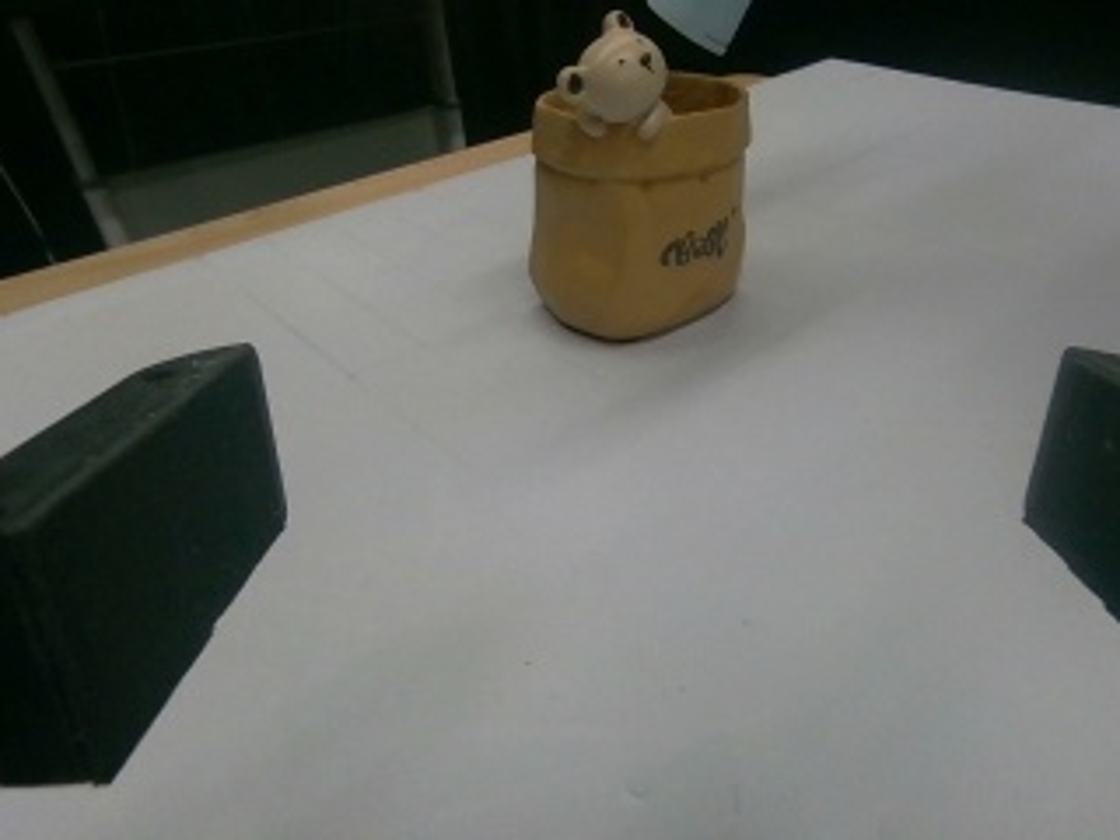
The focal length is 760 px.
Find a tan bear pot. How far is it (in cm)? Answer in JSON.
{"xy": [638, 201], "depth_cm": 24.9}
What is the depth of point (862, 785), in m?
0.14
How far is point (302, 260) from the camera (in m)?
0.35
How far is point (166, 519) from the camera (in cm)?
7.0
